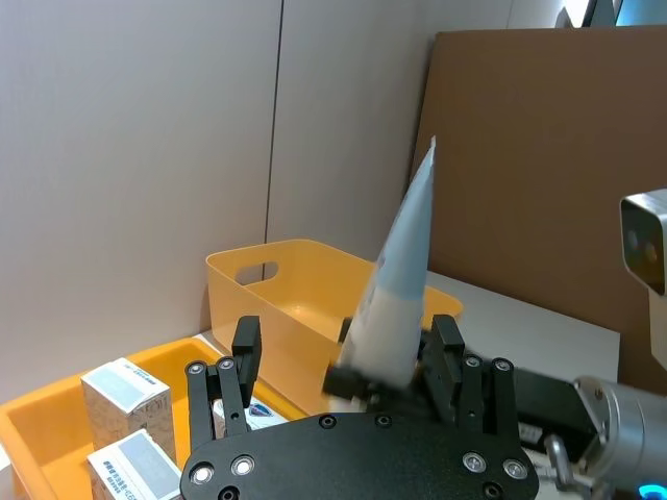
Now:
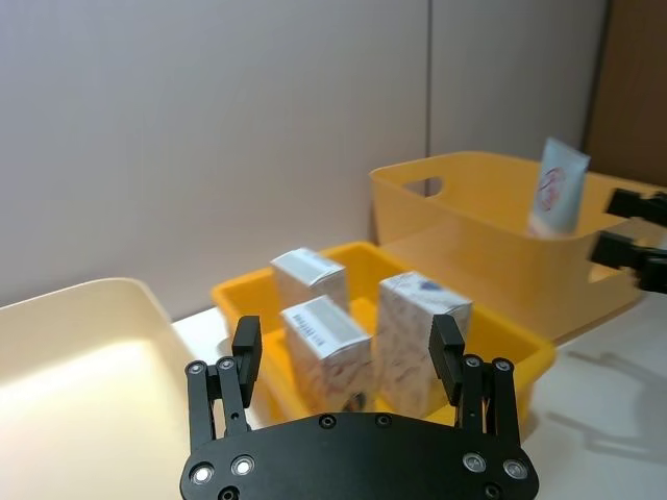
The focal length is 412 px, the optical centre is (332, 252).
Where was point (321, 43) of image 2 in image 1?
[162, 130]
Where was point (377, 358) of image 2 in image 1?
hidden
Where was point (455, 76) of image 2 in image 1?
[294, 171]
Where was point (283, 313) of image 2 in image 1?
[92, 457]
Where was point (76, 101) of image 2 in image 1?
out of view
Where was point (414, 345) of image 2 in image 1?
hidden
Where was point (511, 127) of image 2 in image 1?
[340, 217]
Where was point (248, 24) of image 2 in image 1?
[77, 102]
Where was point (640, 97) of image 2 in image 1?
[437, 203]
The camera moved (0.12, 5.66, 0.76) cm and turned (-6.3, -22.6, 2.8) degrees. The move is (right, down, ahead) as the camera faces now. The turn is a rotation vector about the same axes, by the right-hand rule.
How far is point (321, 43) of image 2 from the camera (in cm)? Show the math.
In image 1: (162, 130)
Lens distortion: small
With the camera's turn undone = (162, 130) rotated by (6.3, 22.6, -2.8) degrees = (324, 95)
Disparity in y = 95 - 43 = 52 px
Pixels from centre = 95 - 252 = -157 px
Depth = (focal length · move down - pixels from centre · move ahead) / disparity = (412 · 5.66 - (-157) · 0.76) / 52 = (2331.92 - (-119.32)) / 52 = 2451.24 / 52 = 47.1 cm
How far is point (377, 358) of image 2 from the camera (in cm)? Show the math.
In image 1: hidden, so can't triangulate
Depth ≈ 33.4 cm
